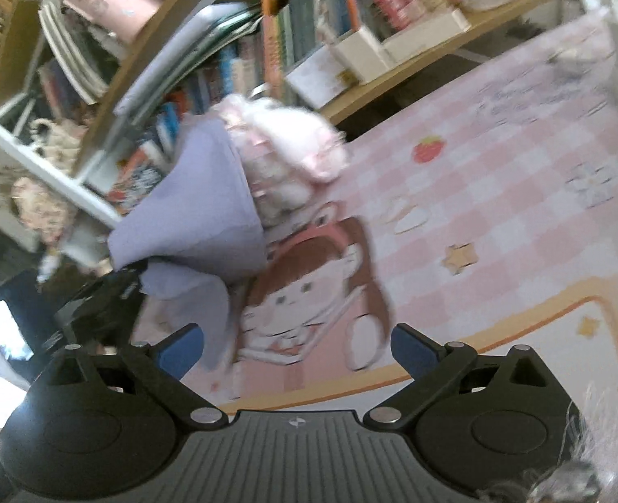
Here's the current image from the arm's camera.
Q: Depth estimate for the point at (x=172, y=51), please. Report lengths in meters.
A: ~0.289 m.
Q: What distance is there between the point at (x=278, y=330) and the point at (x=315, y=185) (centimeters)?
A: ~18.7 cm.
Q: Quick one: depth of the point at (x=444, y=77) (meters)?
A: ~0.335 m.
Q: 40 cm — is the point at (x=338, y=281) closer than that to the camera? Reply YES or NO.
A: YES.
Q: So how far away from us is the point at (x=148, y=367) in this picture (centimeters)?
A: ~6.9 cm.
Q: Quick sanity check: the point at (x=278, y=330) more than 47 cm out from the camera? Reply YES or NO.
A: NO.
